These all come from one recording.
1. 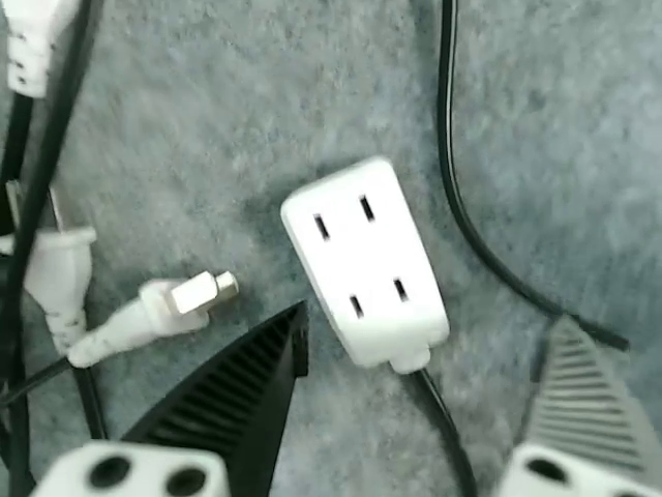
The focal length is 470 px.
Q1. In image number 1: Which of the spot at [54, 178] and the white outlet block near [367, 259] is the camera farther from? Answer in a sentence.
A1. I think the spot at [54, 178].

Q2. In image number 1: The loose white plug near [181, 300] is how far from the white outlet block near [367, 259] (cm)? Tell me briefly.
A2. Best guess: 5.5 centimeters.

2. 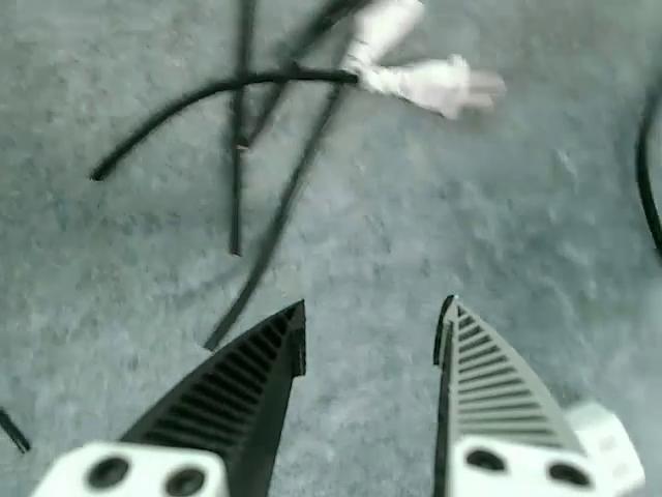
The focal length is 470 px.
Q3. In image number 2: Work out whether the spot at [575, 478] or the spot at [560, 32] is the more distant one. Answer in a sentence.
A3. The spot at [560, 32], it's more distant.

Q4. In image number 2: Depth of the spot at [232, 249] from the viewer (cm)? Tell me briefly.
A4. 20.0 centimeters, roughly.

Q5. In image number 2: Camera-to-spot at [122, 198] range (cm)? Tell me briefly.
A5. 20.1 centimeters.

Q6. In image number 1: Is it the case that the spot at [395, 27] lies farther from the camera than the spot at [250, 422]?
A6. Yes.

